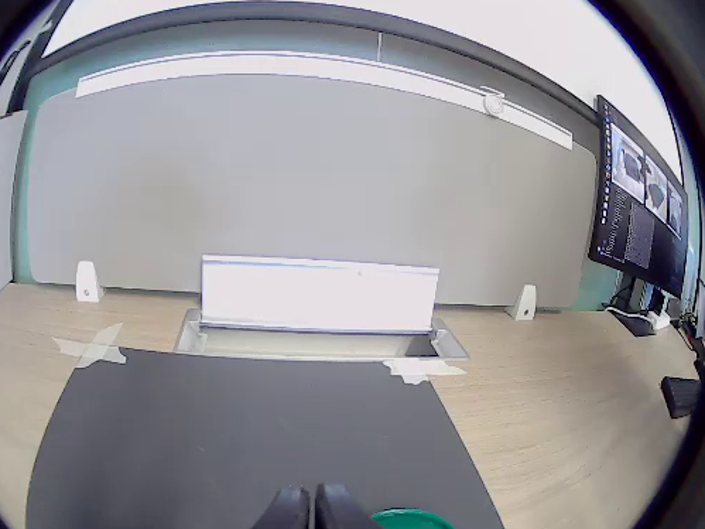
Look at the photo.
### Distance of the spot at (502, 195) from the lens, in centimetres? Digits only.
53.2

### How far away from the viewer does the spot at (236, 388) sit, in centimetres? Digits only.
35.9

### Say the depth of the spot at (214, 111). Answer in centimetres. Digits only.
42.7

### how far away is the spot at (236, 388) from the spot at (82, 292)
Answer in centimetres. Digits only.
31.1

